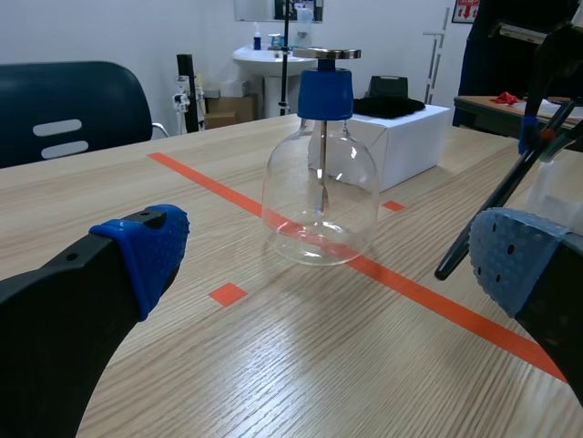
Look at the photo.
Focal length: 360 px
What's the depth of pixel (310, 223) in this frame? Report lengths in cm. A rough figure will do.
Roughly 26 cm.
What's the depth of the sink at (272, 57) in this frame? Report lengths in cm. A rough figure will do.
Roughly 226 cm.
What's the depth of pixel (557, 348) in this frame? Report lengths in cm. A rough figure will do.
Roughly 8 cm.
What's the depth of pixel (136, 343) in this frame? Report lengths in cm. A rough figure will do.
Roughly 21 cm.
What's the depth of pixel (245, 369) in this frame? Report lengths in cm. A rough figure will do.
Roughly 20 cm.
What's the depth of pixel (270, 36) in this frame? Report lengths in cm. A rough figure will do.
Roughly 257 cm.
